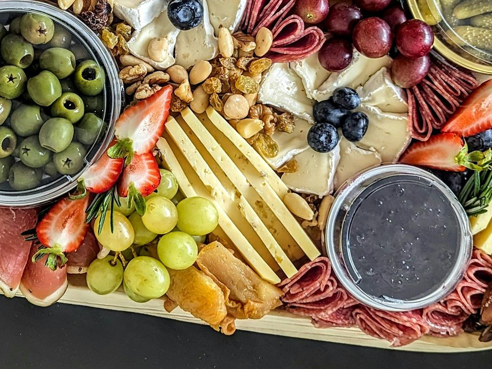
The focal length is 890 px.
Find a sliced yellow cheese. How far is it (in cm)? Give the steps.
Pixel: (236, 182)
Endpoints: (184, 109), (293, 273)
Span in the image = sqrt((293 - 184)^2 + (273 - 109)^2) = 197 px
Real span: about 9.6 cm
Depth = focal length * real span / span in the image = 890 * 9.6 / 197 = 43.4 cm
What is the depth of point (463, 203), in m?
0.442
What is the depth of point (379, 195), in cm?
43.0
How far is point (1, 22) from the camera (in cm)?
42.4
